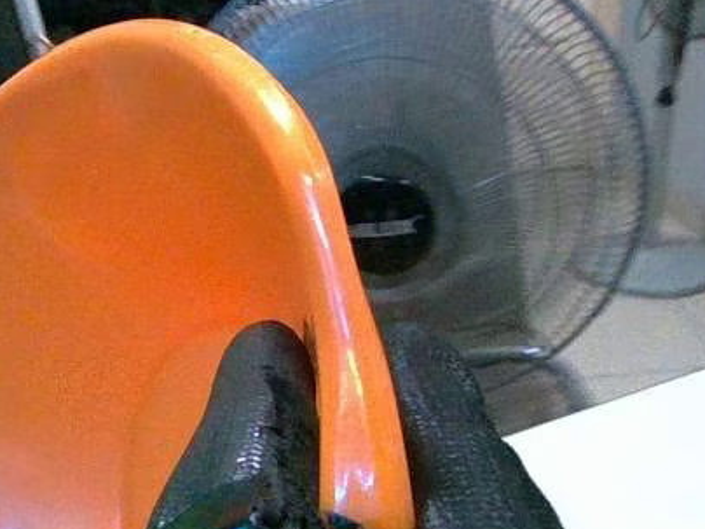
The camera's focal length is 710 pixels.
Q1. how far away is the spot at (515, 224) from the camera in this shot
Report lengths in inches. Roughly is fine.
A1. approximately 27 in

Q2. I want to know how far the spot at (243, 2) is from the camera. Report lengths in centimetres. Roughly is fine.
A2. approximately 62 cm

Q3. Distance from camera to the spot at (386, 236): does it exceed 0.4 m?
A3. yes

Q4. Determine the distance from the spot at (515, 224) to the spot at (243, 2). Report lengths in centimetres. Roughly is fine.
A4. approximately 31 cm

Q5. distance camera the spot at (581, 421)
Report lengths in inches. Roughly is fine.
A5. approximately 15 in

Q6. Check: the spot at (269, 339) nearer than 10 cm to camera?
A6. yes

